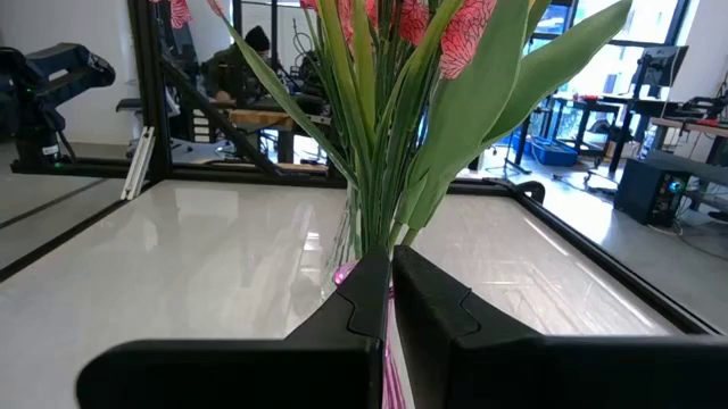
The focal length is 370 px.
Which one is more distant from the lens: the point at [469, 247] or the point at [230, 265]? The point at [469, 247]
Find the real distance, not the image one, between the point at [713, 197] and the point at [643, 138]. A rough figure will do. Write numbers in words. Nine hundred fifty-one millimetres
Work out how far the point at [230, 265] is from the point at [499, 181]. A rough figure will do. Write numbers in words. Six hundred eighteen millimetres
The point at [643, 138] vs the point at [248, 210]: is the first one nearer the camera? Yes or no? No
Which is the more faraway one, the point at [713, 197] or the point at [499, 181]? The point at [713, 197]
